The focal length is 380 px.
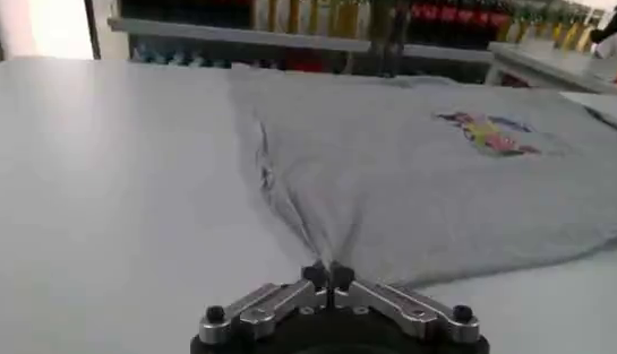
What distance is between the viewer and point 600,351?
0.714 ft

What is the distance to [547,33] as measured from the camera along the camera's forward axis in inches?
59.40

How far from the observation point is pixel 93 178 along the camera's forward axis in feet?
1.010

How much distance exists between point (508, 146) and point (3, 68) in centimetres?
67.5

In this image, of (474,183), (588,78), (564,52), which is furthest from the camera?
(564,52)

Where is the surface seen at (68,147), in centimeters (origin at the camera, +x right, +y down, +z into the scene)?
(-22.4, -2.7, 34.5)

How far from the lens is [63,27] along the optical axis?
1746mm

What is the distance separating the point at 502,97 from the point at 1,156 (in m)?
0.704

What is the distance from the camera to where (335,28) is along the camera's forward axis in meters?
1.361

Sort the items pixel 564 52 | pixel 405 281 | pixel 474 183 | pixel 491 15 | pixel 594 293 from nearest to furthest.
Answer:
1. pixel 405 281
2. pixel 594 293
3. pixel 474 183
4. pixel 564 52
5. pixel 491 15

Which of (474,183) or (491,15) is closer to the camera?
(474,183)

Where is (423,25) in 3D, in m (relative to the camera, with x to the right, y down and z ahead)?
(0.440, -0.578, 1.435)

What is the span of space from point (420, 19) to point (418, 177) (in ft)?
4.038

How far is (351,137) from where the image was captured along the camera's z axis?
429 mm

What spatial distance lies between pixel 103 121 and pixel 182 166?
13.3cm

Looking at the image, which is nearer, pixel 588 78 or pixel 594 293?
pixel 594 293

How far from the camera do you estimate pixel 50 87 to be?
0.466 m

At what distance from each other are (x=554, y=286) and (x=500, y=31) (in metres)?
1.501

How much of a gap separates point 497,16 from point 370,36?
513 mm

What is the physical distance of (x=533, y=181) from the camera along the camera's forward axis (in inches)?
15.32

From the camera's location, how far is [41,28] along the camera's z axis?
1.729 m

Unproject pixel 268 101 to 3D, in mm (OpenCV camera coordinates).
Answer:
(-54, -102, 506)
